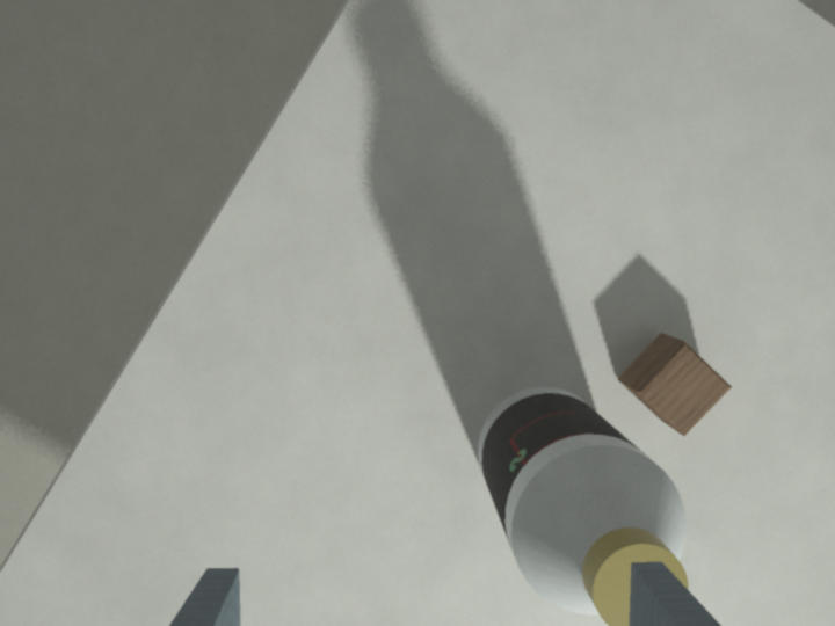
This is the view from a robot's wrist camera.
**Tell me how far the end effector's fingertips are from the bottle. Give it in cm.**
10.1

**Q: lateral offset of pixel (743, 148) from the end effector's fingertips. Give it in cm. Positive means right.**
16.4

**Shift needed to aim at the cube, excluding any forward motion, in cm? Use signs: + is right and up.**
12.1, 1.6

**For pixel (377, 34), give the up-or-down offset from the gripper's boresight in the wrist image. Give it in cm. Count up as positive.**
18.0

